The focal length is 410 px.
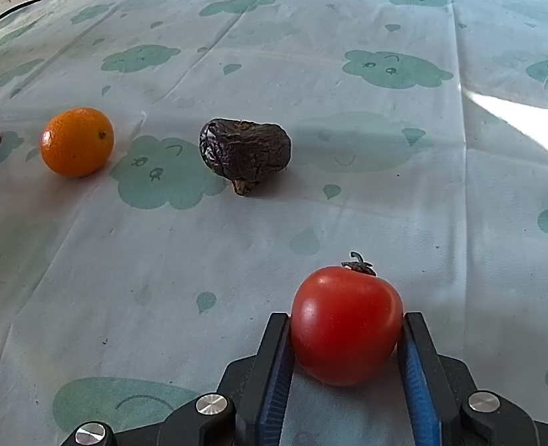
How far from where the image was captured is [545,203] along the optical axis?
0.146 m

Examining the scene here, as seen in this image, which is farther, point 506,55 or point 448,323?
point 506,55

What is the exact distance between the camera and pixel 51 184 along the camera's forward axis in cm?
20.1

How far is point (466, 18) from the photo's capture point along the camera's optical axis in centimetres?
26.7

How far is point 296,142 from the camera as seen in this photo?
190 mm

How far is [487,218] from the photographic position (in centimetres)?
14.7

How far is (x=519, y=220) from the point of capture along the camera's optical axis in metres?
0.143

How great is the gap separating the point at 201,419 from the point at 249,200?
0.352ft

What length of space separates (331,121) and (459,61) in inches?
4.13

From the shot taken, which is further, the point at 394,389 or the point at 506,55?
the point at 506,55

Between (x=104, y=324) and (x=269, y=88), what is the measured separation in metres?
0.153

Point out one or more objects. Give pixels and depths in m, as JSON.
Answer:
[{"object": "red tomato", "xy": [346, 323], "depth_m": 0.101}, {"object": "dark wrinkled fruit", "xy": [245, 154], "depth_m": 0.156}]

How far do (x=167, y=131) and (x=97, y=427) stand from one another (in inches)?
6.54

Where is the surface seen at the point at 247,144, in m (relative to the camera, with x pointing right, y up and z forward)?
(-0.011, 0.030, 0.155)

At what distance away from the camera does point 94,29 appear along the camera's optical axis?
35.2cm

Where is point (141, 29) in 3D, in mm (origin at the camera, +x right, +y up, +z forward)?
(-123, 169, 323)

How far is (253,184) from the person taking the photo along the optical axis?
0.565ft
